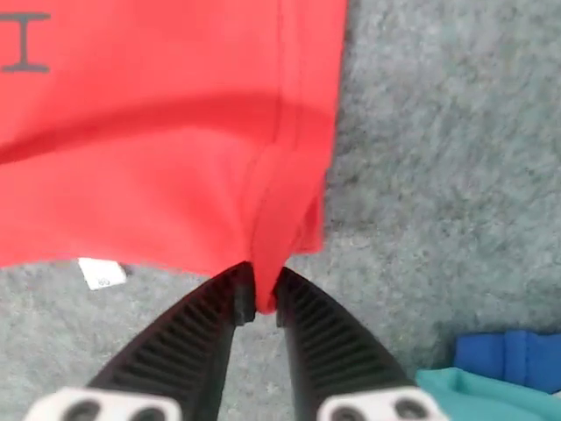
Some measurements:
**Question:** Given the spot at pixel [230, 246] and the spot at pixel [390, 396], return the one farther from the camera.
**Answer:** spot at pixel [230, 246]

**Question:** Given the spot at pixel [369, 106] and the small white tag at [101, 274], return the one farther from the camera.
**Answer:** small white tag at [101, 274]

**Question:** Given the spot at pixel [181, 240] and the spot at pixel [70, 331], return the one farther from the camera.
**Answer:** spot at pixel [70, 331]

